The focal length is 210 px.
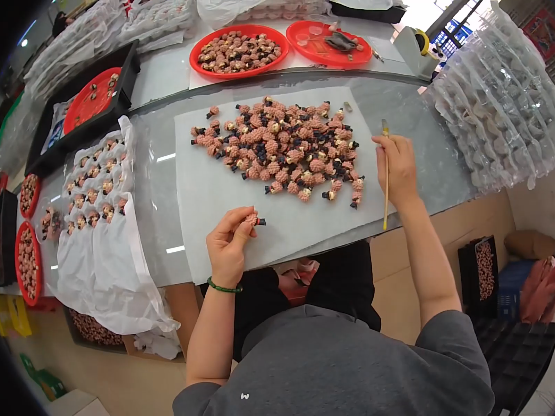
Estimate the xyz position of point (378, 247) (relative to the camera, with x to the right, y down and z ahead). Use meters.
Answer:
(0.590, 0.236, 1.141)

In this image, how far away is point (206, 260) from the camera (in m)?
0.327

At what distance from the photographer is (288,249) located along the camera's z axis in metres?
0.348

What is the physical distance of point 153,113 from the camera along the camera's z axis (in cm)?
40.7

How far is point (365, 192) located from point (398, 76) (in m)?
0.442

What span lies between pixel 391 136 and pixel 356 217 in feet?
0.505

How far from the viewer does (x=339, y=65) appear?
0.468 meters

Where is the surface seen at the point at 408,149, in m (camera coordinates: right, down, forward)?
(0.205, -0.093, 0.281)

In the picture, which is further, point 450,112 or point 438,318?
point 450,112

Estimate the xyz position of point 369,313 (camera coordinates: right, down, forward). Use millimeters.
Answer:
(224, 268, 450)

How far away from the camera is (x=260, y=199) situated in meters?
0.362

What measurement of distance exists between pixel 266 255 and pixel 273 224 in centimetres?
5.3

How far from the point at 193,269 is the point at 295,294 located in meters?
0.379

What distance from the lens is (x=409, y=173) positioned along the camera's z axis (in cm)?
27.8

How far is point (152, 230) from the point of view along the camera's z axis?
0.348m

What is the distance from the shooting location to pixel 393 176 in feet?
0.950

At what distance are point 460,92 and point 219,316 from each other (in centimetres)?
69.1

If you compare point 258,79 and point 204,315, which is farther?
point 258,79

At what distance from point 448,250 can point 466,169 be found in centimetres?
118.8

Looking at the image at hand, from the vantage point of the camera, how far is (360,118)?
0.417 m
